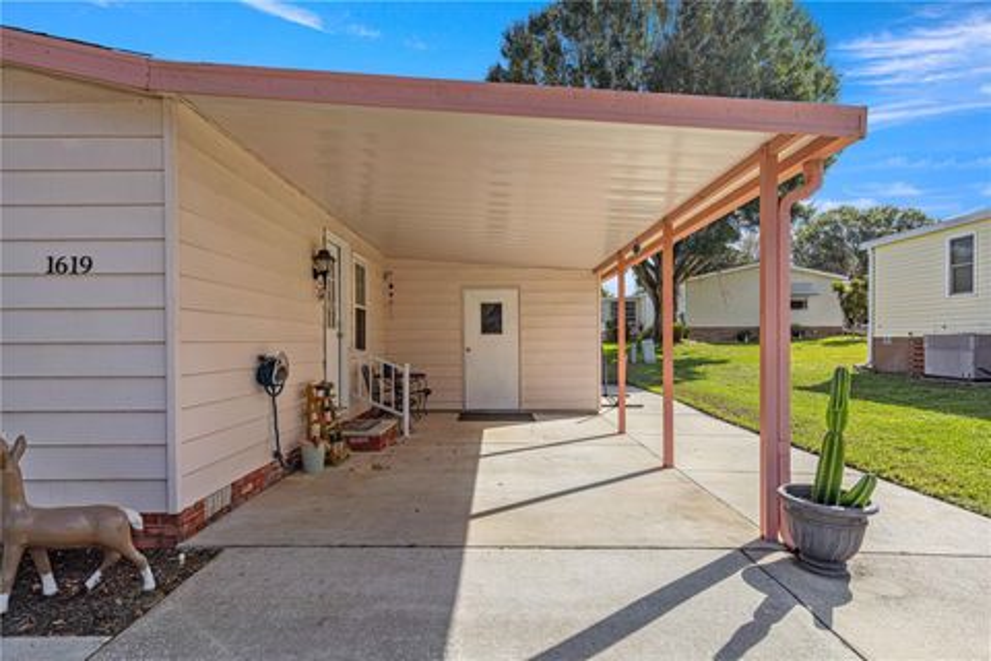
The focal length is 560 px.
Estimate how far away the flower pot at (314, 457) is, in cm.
484.8
